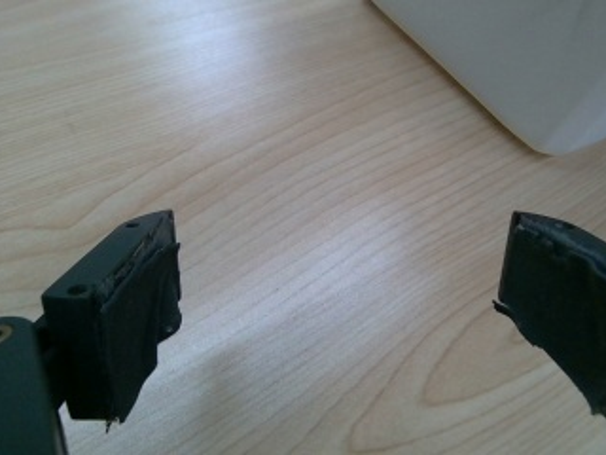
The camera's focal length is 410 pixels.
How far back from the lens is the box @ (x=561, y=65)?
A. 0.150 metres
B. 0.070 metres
A. 0.150 metres
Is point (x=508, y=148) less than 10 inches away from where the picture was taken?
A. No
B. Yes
B. Yes
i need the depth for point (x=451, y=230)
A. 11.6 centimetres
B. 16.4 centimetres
B. 16.4 centimetres
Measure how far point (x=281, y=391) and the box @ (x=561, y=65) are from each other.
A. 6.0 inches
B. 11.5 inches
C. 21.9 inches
A. 6.0 inches
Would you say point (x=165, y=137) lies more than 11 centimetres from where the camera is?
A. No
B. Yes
B. Yes
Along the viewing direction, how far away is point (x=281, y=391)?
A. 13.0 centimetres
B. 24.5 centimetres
A. 13.0 centimetres
